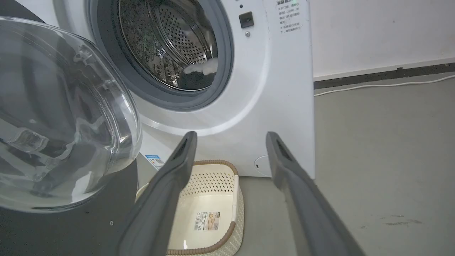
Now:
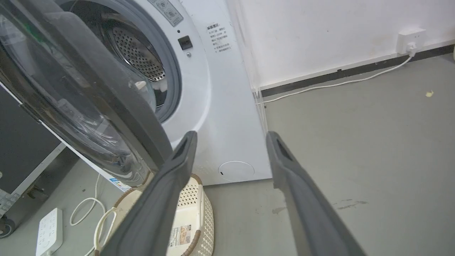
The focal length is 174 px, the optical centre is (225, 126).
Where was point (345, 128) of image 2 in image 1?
[402, 135]
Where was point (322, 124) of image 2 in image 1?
[373, 127]
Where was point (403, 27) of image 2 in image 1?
out of view
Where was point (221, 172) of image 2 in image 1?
[257, 165]
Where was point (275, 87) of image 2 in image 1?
[321, 80]
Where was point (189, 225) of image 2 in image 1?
[218, 212]
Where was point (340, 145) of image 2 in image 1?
[395, 154]
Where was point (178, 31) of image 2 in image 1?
[241, 6]
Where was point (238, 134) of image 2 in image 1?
[285, 127]
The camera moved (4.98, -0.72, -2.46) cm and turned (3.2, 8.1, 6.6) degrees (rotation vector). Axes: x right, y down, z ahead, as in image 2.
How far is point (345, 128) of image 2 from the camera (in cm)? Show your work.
Same point in image 1: (402, 135)
Lens distortion: too large to triangulate
Depth ≈ 64.4 cm
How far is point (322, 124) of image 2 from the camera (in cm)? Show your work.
Same point in image 1: (373, 127)
Lens distortion: too large to triangulate
Depth ≈ 69.9 cm
